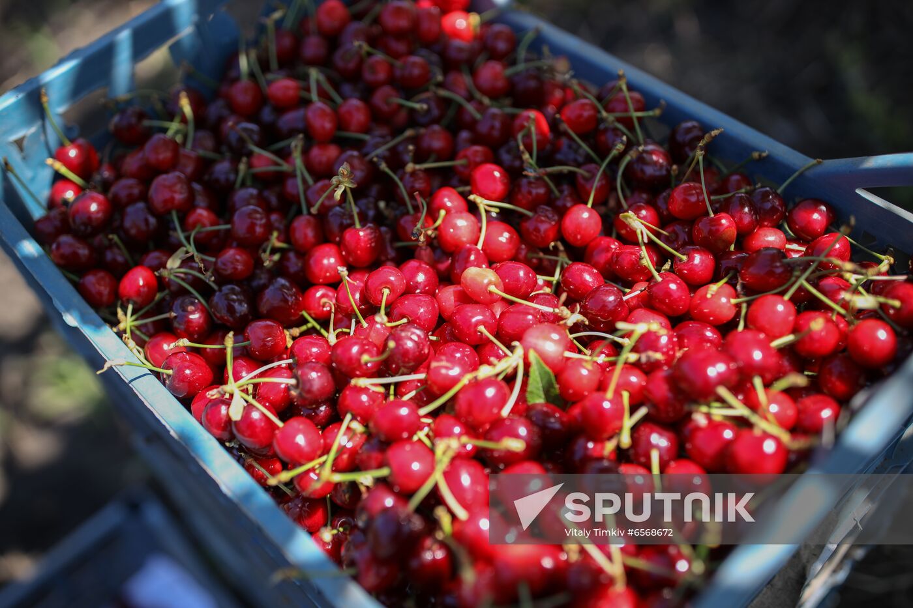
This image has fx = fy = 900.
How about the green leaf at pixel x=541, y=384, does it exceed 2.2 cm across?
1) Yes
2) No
2) No

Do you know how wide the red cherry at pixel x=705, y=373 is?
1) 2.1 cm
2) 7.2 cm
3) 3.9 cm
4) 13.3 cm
1) 2.1 cm

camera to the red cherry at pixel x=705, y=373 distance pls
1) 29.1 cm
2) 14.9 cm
1) 29.1 cm

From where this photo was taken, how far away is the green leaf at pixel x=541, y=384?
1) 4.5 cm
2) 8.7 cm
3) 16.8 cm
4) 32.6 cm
4) 32.6 cm

